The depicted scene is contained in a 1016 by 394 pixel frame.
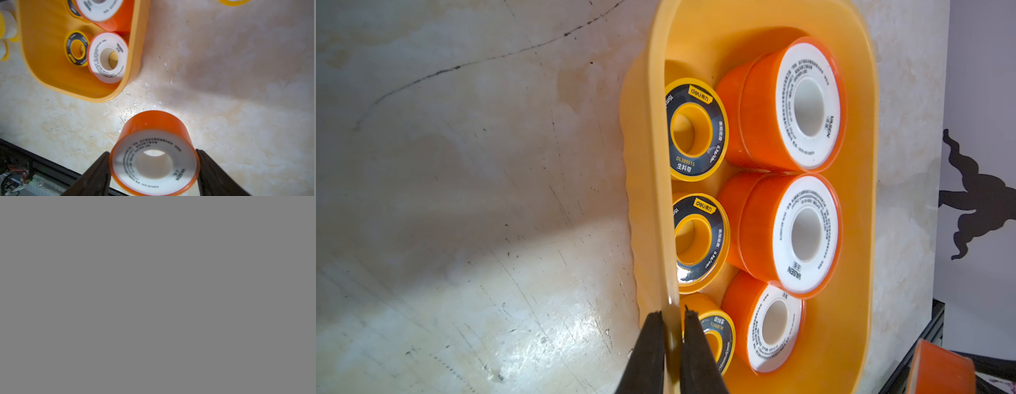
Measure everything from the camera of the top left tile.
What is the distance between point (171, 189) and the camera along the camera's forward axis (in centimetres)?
8.6

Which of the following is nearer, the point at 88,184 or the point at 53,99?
the point at 88,184

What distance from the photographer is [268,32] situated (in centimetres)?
13.7

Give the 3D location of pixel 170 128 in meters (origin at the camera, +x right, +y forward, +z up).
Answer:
(0.012, 0.078, -0.022)

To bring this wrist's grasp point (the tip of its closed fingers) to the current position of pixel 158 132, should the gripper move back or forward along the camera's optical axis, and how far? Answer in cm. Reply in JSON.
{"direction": "back", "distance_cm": 2.0}

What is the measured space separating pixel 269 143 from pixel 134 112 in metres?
0.210

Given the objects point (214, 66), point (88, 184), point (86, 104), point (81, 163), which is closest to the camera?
point (88, 184)

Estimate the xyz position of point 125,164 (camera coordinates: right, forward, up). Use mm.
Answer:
(-21, 83, -48)

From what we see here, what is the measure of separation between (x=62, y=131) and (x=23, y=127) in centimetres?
13.2

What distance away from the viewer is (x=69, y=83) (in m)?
0.162

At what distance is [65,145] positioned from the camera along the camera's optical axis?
0.857 ft

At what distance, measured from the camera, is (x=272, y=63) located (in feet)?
0.466

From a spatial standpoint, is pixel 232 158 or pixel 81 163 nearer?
pixel 232 158

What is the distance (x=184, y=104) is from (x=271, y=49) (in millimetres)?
127

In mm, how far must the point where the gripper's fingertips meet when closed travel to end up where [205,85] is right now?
122

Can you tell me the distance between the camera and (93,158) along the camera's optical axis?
246 millimetres

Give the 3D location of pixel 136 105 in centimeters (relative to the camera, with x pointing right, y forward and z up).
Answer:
(-3.2, 19.9, -1.8)

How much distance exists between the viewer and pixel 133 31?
0.111 meters

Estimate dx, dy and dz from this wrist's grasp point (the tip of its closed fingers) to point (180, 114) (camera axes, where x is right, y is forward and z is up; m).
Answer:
(0.044, 0.087, 0.021)

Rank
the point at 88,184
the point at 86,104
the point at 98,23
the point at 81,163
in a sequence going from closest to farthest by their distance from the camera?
the point at 88,184 < the point at 98,23 < the point at 86,104 < the point at 81,163

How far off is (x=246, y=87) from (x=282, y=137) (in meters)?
0.083

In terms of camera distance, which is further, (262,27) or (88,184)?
(262,27)

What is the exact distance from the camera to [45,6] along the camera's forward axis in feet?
0.525

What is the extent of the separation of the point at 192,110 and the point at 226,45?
97 millimetres

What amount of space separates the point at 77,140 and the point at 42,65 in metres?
0.159

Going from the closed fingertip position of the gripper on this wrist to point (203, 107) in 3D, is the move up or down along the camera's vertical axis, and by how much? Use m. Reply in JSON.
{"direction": "up", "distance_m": 0.033}

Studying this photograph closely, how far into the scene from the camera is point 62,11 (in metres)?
0.179
